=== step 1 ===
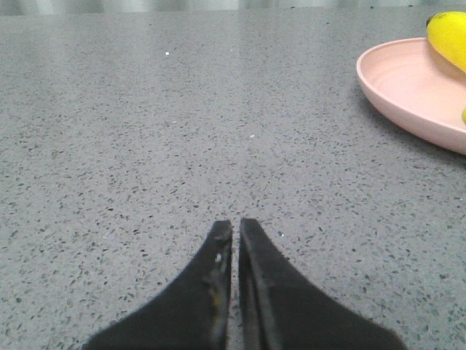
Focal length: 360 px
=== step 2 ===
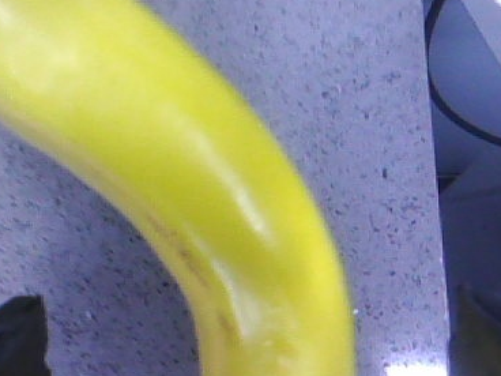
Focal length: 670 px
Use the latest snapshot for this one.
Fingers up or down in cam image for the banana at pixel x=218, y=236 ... up
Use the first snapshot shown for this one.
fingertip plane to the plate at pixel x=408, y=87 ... 222 millimeters
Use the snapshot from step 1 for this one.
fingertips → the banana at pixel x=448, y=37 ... 306 millimeters
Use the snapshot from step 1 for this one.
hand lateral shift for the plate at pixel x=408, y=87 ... right: 157 millimeters
